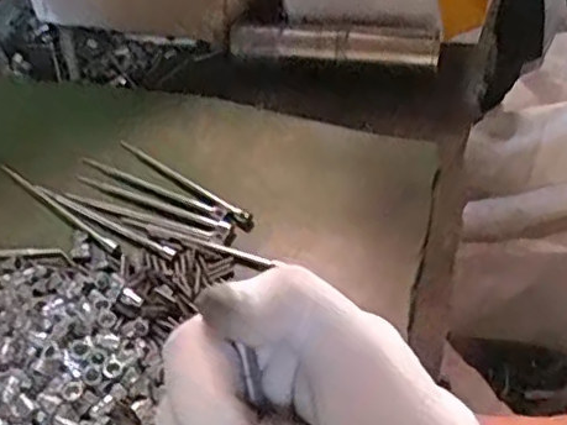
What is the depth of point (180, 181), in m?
0.37
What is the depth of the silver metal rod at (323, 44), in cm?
42.1
